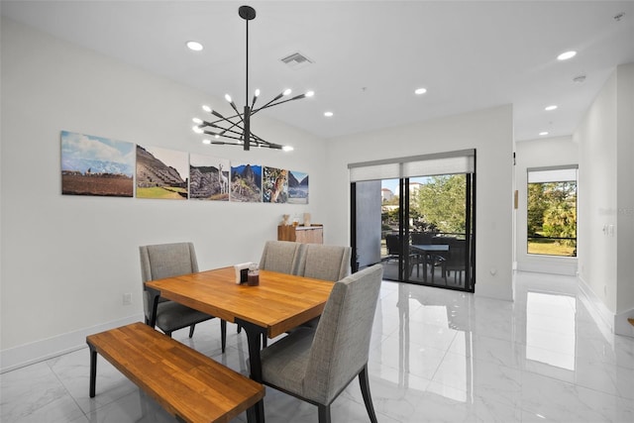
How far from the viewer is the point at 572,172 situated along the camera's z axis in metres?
5.88

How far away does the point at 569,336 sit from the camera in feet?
9.73

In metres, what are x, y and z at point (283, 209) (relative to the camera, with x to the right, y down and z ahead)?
(-0.60, -0.04, 5.01)

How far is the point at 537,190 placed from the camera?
20.2 ft

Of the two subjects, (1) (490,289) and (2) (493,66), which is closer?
(2) (493,66)

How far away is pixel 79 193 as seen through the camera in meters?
2.72

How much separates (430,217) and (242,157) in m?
3.40

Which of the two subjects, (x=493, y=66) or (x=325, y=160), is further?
(x=325, y=160)

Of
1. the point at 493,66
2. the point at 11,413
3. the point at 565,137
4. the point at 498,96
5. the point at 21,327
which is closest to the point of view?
the point at 11,413

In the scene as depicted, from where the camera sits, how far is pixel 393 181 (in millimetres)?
5293

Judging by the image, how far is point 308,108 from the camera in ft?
14.3

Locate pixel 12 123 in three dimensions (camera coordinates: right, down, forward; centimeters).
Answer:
(-259, -75, 238)

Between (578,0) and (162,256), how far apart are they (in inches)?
160

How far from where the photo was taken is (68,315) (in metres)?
2.69

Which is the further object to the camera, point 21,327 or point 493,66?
point 493,66

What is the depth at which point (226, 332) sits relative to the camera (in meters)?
2.84

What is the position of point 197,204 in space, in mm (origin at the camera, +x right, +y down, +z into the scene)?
(-1582, -92, 3695)

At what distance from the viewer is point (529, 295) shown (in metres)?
4.45

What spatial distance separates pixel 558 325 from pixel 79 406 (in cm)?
464

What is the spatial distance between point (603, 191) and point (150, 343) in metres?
5.18

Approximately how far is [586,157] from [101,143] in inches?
263

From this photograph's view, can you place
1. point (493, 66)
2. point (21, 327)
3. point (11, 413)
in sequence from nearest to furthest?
point (11, 413) → point (21, 327) → point (493, 66)

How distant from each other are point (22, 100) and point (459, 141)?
17.5 ft
